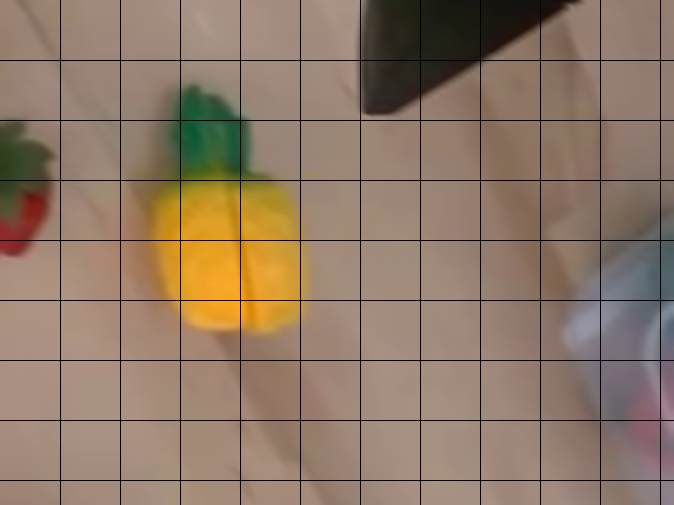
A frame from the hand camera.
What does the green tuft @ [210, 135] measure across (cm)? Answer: Approximately 2.4cm.
